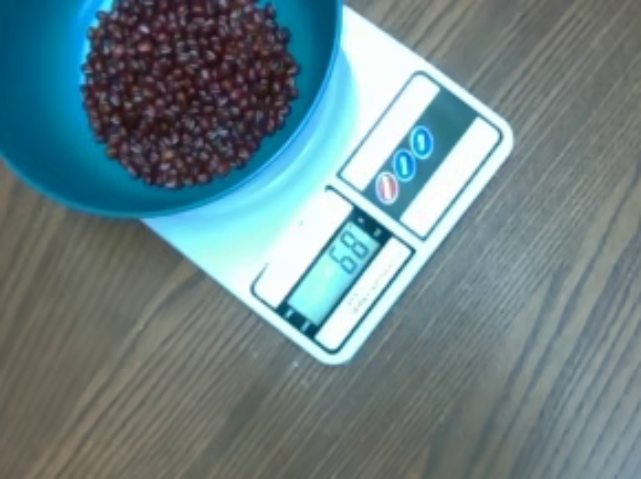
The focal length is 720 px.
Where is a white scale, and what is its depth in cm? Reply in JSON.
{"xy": [317, 241], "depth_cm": 36.4}
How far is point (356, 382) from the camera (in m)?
0.38
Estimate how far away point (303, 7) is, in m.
0.34
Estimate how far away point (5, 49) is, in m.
0.33
